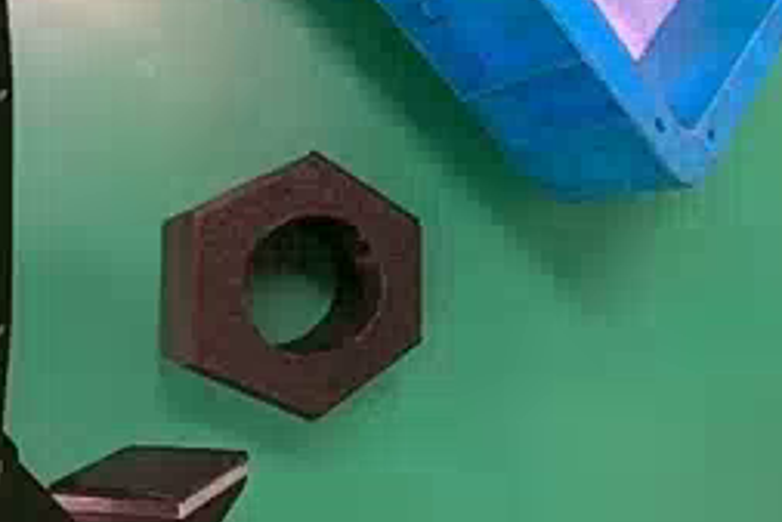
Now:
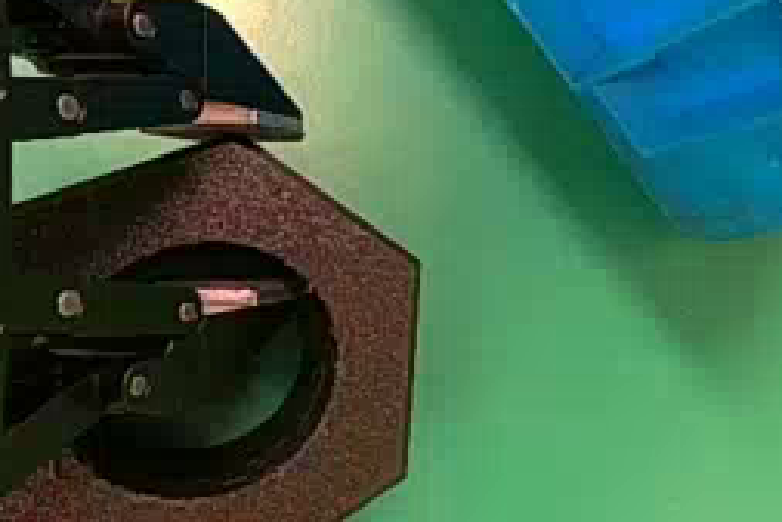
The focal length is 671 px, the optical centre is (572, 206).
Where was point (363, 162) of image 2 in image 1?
hidden
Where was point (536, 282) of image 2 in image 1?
[442, 238]
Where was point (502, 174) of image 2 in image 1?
[414, 164]
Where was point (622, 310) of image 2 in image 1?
[505, 254]
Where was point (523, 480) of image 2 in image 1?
[440, 373]
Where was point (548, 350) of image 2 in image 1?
[453, 285]
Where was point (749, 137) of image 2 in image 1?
[580, 136]
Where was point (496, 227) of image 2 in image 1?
[411, 201]
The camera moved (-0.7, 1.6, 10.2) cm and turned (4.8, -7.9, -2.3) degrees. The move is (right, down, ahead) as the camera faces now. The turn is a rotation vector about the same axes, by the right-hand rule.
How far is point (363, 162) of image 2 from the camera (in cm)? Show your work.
In image 1: hidden, so can't triangulate
Depth by eye ≈ 20.3 cm
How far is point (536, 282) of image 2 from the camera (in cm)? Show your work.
In image 1: (442, 238)
Lens distortion: small
With the camera's turn undone = (442, 238) rotated by (-4.8, 7.9, 2.3) degrees = (533, 290)
Parallax in y = 290 − 282 = 8 px, too small to triangulate
Depth by eye ≈ 23.1 cm
